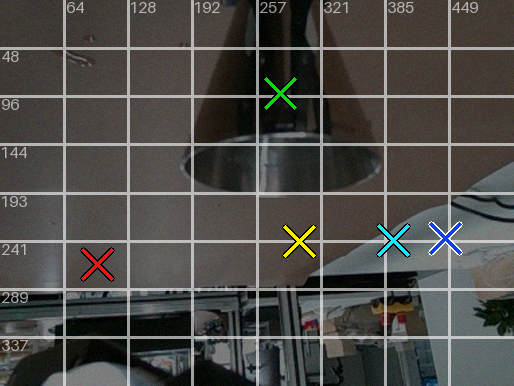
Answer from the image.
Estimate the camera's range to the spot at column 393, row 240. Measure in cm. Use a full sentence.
The image puts the spot at column 393, row 240 at a depth of 102.8 cm.

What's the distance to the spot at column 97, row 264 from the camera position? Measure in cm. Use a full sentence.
The spot at column 97, row 264 sits 96.4 cm from the camera.

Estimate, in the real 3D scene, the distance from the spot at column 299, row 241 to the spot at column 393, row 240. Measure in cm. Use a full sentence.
Taking depth into account, the spot at column 299, row 241 and the spot at column 393, row 240 are 21.9 cm apart.

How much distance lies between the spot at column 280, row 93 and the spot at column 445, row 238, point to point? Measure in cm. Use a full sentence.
A straight line from the spot at column 280, row 93 to the spot at column 445, row 238 would be 103.8 cm long.

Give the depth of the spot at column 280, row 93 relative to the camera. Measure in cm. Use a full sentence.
The distance between the lens and the spot at column 280, row 93 is 10.3 cm.

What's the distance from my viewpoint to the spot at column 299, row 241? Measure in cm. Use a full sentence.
The image puts the spot at column 299, row 241 at a depth of 92.1 cm.

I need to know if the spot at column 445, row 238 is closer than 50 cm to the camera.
no

